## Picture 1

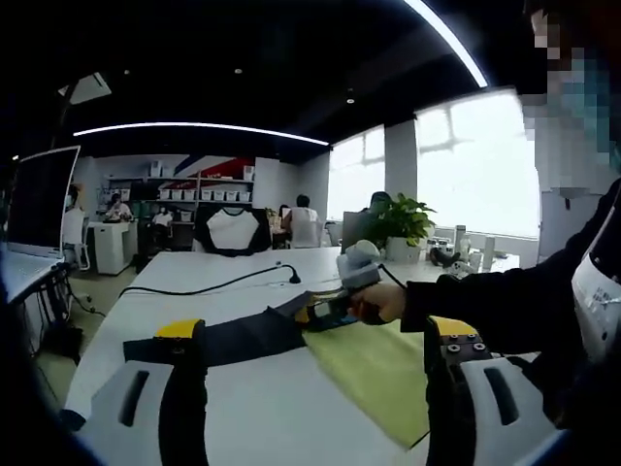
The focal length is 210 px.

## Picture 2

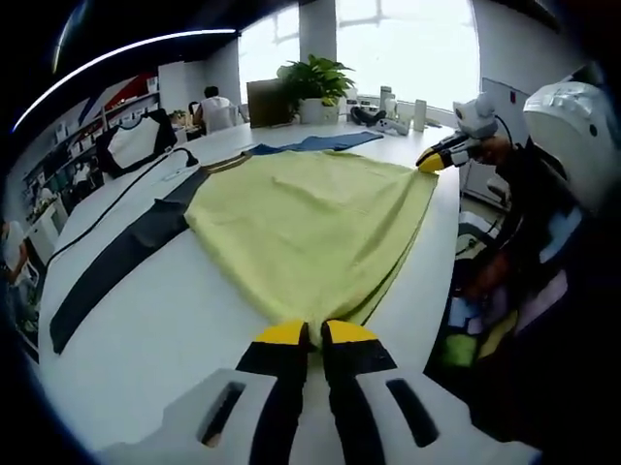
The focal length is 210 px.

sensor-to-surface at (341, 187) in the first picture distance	4.22 m
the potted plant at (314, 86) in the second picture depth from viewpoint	0.76 m
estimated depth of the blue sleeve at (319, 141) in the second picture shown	0.52 m
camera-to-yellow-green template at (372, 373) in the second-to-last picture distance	0.23 m
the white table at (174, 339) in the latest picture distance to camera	0.11 m
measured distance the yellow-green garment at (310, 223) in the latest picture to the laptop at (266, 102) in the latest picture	0.93 m
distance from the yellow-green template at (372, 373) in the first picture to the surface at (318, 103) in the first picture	3.48 m
